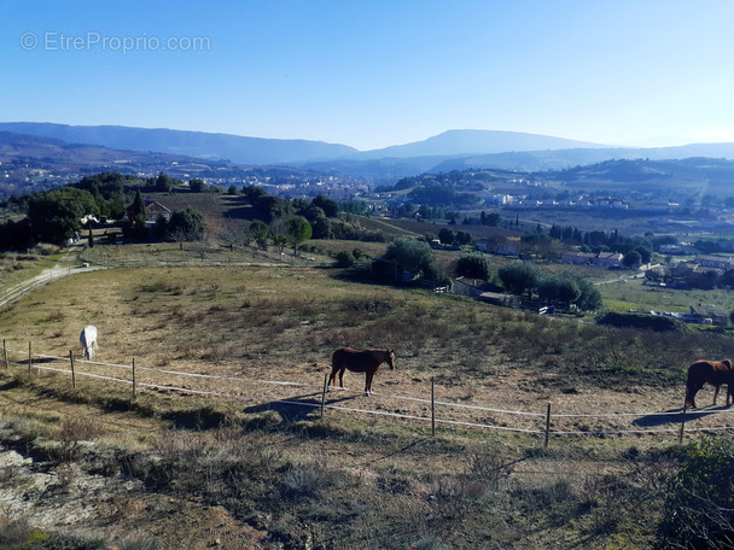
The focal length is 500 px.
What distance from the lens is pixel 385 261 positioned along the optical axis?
43875 millimetres

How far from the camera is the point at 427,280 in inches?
1693

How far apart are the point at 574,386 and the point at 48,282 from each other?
30577mm

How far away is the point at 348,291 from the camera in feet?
113

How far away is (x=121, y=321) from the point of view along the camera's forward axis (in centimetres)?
2214

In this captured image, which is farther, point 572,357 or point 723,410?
point 572,357

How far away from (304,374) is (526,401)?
625cm

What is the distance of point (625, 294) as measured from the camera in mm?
55250

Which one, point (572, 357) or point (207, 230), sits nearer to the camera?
point (572, 357)

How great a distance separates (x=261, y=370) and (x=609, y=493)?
10.0 m

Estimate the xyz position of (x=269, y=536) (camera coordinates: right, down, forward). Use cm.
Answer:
(-137, 368, 711)

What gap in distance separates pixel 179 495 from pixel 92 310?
19007 millimetres

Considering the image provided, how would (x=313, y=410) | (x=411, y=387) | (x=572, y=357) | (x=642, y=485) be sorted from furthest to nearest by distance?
(x=572, y=357) > (x=411, y=387) > (x=313, y=410) > (x=642, y=485)

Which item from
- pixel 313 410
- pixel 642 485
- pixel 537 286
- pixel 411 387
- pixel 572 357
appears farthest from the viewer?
pixel 537 286

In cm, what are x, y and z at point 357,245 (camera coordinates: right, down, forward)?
(-119, -390, 6650)

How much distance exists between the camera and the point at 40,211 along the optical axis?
41.8 m

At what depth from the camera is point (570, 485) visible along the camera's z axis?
834 centimetres

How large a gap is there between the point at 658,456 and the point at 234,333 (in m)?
15.3

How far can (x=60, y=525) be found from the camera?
7.29m

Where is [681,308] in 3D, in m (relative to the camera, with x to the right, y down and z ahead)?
(30.00, 3.17, 48.16)

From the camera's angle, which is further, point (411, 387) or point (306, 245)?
point (306, 245)

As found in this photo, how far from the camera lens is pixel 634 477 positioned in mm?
8898

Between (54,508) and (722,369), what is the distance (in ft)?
50.0
